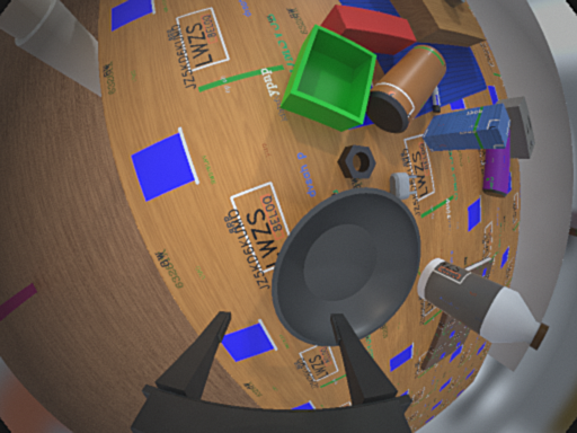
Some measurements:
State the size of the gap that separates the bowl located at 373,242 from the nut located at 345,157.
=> 0.02 m
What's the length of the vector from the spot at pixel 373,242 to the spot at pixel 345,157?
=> 0.10 m
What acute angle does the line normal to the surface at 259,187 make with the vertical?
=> 0 deg
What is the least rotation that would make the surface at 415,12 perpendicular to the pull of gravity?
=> 90 deg
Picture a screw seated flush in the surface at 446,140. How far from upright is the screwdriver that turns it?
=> 90 deg
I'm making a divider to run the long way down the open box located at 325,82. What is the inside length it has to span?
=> 0.07 m
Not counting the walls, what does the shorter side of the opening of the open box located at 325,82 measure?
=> 0.06 m
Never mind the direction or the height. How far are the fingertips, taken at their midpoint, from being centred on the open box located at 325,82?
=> 0.21 m
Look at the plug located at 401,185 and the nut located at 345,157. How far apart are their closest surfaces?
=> 0.03 m
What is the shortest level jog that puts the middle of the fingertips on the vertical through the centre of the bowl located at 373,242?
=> 0.08 m
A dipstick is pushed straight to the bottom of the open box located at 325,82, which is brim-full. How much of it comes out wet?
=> 0.04 m
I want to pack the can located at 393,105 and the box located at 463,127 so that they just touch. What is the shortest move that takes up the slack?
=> 0.04 m
